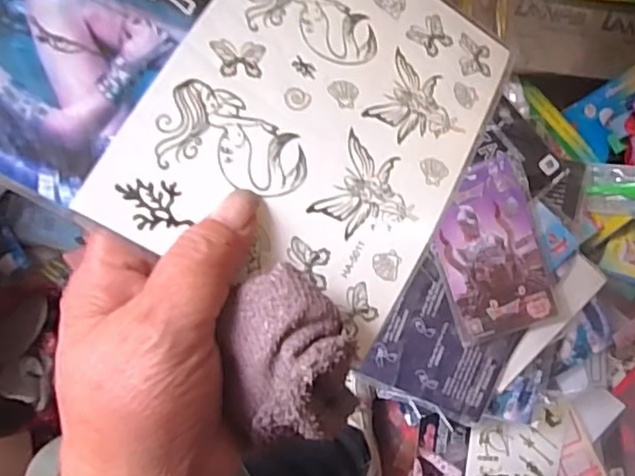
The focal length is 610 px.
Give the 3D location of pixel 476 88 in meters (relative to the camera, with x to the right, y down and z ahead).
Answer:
(0.071, -0.064, 0.264)

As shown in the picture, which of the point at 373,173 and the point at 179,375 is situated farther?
the point at 373,173

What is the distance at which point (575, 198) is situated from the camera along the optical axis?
22.74 inches

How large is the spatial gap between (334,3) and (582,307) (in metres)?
0.451

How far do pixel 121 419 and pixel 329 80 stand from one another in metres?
0.141

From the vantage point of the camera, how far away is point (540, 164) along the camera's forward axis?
571mm

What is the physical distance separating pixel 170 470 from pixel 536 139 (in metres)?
0.483

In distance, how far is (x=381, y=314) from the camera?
234mm

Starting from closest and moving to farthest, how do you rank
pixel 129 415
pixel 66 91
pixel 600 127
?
pixel 129 415
pixel 66 91
pixel 600 127

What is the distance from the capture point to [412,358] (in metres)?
0.629

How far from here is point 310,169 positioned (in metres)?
0.234

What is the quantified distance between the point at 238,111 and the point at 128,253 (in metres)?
0.063

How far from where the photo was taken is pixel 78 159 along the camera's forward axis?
8.69 inches

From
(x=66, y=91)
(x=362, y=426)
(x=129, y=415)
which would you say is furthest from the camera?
(x=362, y=426)

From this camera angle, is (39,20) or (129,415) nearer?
(129,415)

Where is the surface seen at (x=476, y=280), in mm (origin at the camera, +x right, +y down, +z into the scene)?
(161, 43, 591)

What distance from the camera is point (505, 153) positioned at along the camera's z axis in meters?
0.579

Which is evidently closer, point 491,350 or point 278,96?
point 278,96

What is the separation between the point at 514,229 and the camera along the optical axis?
0.576 m

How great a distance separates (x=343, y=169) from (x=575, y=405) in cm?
54.6

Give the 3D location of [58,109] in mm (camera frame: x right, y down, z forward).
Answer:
(-81, -40, 222)

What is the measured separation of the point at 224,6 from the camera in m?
0.243

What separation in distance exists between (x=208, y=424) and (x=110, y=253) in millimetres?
65
